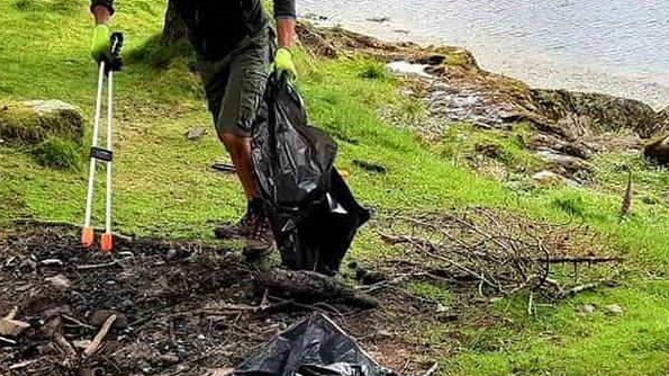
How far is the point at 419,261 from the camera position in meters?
4.87

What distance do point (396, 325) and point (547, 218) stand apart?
2.42m

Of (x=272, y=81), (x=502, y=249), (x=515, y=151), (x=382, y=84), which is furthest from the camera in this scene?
(x=382, y=84)

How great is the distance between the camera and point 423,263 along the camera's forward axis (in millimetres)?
4816

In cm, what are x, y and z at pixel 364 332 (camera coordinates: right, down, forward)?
(14, 64, 392)

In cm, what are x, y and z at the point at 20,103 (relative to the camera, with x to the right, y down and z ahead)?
(-223, -60, 656)

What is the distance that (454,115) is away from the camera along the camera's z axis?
31.9 feet

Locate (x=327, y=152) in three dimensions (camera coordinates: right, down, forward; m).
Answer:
(-0.03, -0.17, 4.23)

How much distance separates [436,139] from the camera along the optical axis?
8517mm

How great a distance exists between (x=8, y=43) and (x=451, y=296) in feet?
20.9

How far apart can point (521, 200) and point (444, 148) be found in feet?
5.54

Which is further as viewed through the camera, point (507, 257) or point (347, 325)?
point (507, 257)

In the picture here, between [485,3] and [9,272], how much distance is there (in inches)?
621

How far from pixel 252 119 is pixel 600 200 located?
145 inches

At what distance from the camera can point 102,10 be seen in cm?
477

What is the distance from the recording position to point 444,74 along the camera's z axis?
1158 centimetres

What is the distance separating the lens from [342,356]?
3.25m

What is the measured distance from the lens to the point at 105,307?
12.9 feet

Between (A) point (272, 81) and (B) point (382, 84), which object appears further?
(B) point (382, 84)

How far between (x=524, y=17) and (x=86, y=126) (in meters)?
12.6

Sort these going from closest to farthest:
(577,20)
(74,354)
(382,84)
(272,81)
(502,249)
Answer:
(74,354) → (272,81) → (502,249) → (382,84) → (577,20)

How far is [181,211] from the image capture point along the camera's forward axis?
17.9 feet

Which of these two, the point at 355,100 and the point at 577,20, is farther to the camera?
the point at 577,20
